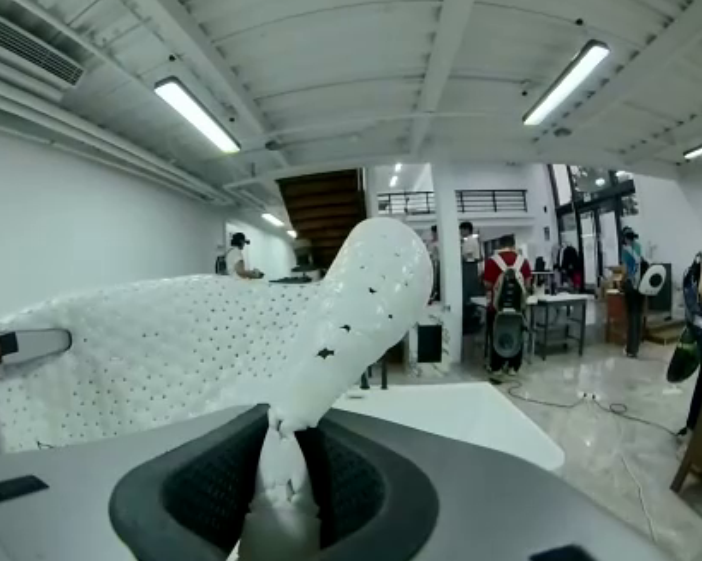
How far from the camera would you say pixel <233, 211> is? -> Roughly 173.9in
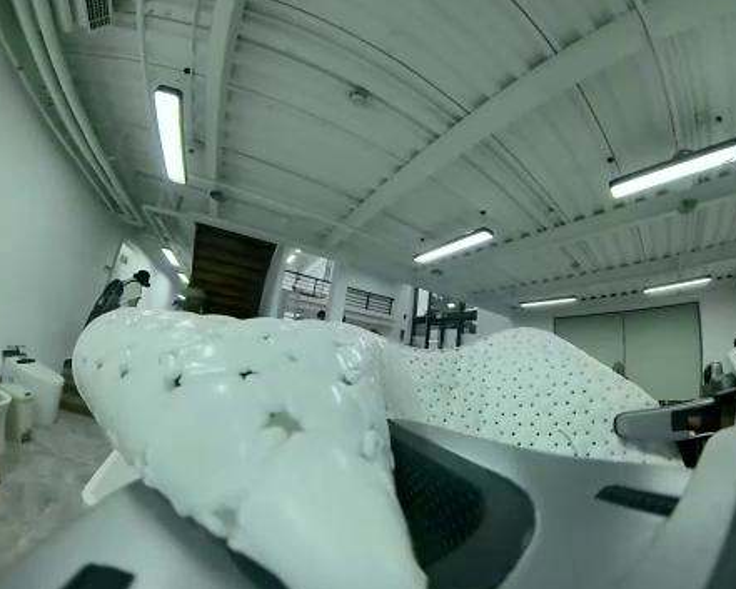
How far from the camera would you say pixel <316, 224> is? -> Roughly 139.5in
